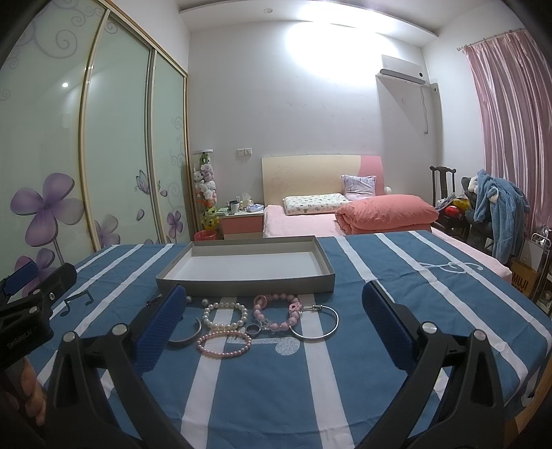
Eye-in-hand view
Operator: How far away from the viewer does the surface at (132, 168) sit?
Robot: 1.27 m
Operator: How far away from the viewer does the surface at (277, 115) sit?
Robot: 2.21 m
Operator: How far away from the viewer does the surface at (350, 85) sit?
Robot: 2.10 m
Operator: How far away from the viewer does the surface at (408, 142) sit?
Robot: 2.28 m
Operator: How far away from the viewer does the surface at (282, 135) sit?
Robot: 2.27 m
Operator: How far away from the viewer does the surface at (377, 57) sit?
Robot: 1.91 m
